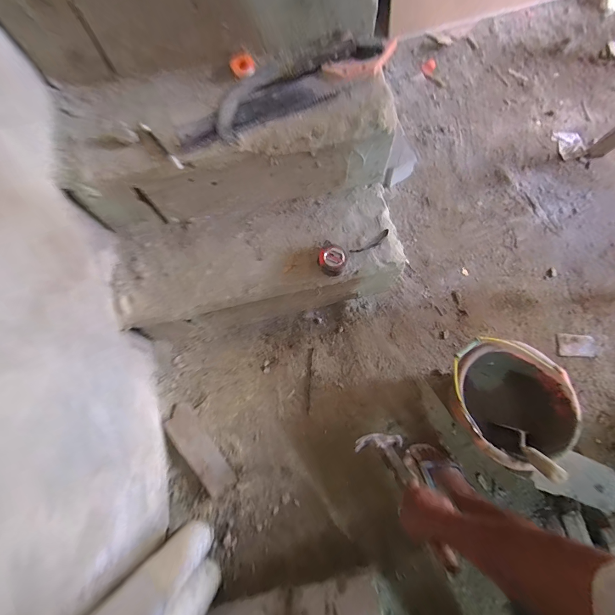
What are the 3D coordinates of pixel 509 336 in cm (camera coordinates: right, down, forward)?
(63.2, 9.0, 103.0)

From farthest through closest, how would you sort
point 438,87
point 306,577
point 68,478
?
point 438,87 → point 306,577 → point 68,478

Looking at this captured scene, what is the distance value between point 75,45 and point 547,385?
132.9 cm

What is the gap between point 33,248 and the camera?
0.58 meters

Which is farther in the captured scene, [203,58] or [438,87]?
[438,87]

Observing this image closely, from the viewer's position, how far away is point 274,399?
98.5 cm

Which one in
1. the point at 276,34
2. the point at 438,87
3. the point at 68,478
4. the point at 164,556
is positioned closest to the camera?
the point at 68,478

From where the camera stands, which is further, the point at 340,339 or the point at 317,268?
the point at 340,339

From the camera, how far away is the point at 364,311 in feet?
3.46

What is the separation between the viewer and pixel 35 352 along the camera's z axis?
0.54 meters

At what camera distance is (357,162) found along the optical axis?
828mm

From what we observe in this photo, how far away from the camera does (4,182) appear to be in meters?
0.55

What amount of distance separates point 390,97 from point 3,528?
3.267 ft

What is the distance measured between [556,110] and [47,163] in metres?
1.72

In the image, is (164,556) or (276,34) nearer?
(164,556)

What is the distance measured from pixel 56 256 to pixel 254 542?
32.99 inches

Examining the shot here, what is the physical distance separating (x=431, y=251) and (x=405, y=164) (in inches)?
12.51

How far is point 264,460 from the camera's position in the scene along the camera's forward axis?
0.94m

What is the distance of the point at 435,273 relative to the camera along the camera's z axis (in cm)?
109.9

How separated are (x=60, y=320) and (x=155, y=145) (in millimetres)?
412

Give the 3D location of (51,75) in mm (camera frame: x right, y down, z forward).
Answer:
(-572, -518, 736)

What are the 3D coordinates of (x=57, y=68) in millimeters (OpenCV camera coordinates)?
(-556, -531, 732)

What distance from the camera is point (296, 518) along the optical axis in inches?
35.52
